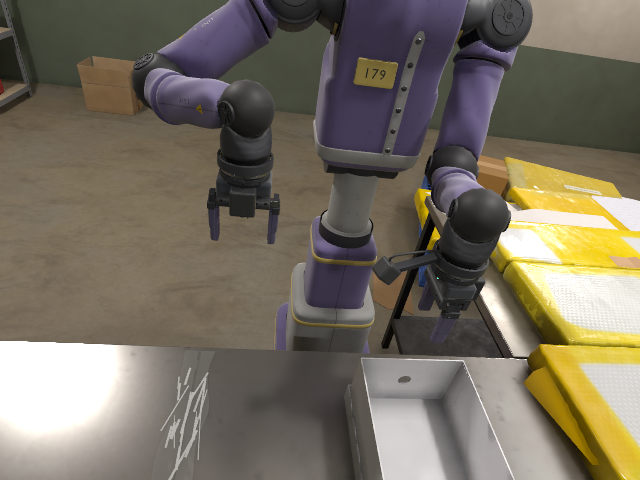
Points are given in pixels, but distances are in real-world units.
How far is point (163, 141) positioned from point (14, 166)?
0.963m

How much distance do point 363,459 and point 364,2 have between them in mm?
645

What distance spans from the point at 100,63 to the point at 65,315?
8.615 ft

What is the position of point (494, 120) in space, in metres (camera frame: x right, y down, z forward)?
(1.841, -1.261, 4.168)

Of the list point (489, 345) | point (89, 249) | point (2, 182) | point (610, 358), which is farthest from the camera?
point (2, 182)

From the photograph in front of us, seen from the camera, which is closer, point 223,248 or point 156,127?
point 223,248

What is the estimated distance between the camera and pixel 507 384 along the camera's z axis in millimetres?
757

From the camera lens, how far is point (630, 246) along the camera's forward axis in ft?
3.749

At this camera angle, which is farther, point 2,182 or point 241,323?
point 2,182

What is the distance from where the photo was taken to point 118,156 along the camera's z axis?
2779mm

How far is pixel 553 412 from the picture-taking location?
2.298ft

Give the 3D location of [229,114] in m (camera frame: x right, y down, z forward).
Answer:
(-0.100, -0.138, 0.436)

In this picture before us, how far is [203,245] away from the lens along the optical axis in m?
2.138

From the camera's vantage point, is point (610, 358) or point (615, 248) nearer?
point (610, 358)

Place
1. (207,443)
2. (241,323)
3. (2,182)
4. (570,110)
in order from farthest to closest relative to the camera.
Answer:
(570,110)
(2,182)
(241,323)
(207,443)

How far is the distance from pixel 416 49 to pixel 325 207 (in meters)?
2.034

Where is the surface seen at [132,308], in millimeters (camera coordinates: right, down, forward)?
(-821, 300, 1730)

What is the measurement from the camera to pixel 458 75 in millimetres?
642

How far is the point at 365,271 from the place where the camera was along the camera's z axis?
2.886 feet

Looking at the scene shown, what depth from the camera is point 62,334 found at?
1577 mm

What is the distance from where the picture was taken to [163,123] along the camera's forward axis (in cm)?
333.3

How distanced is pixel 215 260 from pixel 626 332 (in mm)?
1707

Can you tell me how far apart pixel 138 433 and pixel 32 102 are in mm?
3731
